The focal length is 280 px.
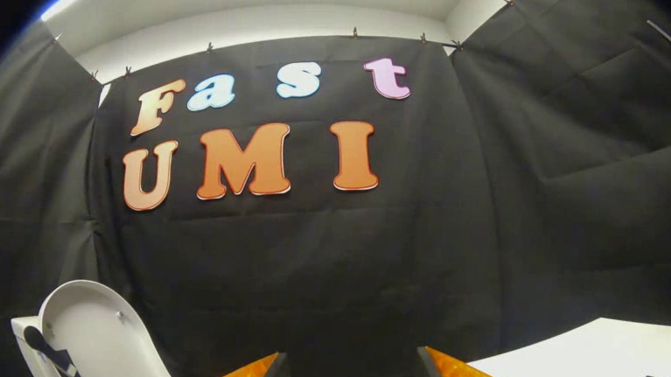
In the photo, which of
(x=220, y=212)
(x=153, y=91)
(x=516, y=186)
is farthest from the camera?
(x=153, y=91)

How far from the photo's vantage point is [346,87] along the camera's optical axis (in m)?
1.301

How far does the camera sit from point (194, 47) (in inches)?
57.93

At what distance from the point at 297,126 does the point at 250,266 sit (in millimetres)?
729

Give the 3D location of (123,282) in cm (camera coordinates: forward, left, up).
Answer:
(109.2, 114.5, -49.1)

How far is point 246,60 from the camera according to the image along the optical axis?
137.3 cm

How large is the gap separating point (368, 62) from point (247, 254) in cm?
123.1

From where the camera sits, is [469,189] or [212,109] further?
[212,109]

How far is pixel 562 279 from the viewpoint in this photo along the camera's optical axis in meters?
0.780

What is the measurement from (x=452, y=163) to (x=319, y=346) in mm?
1093

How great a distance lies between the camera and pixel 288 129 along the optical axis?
1.244 metres

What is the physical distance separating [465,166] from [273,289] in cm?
102.8

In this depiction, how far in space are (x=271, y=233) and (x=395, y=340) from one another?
2.472 feet

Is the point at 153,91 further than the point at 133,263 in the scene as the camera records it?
Yes

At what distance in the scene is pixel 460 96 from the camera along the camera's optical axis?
4.048 feet

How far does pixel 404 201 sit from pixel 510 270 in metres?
0.582

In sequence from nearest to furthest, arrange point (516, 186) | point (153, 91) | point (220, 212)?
point (516, 186)
point (220, 212)
point (153, 91)

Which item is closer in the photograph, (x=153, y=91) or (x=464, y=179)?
(x=464, y=179)

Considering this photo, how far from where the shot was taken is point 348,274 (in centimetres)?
109.1

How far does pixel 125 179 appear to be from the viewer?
3.959 feet

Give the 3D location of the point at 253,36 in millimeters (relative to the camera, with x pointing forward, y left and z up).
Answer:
(1465, 526, 1131)

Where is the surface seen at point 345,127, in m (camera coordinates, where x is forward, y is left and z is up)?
(1.243, -0.043, 0.318)

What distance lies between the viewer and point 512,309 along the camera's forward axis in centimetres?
93.6
